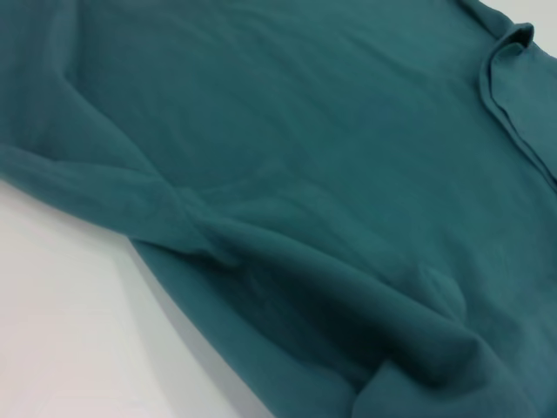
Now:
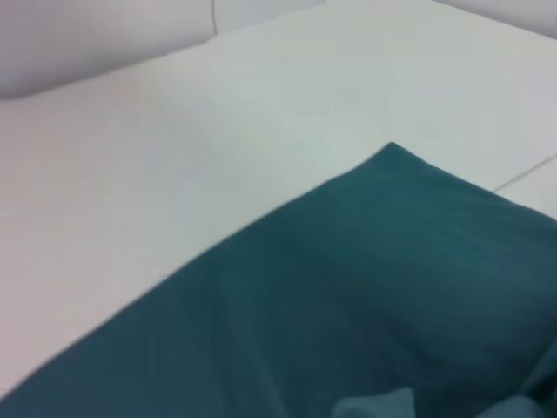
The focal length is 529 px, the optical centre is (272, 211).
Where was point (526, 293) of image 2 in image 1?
[440, 63]
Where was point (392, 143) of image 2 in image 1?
out of view
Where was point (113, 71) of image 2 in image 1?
out of view
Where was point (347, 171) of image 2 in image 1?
out of view
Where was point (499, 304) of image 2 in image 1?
[412, 68]
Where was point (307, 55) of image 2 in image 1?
out of view
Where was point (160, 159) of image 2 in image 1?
out of view
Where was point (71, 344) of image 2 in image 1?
out of view
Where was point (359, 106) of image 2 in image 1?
out of view
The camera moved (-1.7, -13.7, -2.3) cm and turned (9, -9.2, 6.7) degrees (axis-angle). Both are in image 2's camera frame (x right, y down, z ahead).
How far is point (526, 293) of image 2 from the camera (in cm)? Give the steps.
Match in image 1: (440, 63)
Lens distortion: small
With the camera's turn undone = (440, 63) rotated by (-9, 9.2, -6.7) degrees = (517, 119)
Parallax in y = 119 - 293 = -174 px
Pixels from centre = 119 - 211 = -92 px
Depth = (focal length · move down - pixels from centre · move ahead) / parallax = (529 · (-13.7) - (-92) · (-2.3)) / (-174) = (-7247.3 - 211.6) / (-174) = -7458.9 / (-174) = 42.9 cm
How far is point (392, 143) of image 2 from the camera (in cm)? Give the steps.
Match in image 1: out of view, so can't triangulate
Depth ≈ 62.2 cm
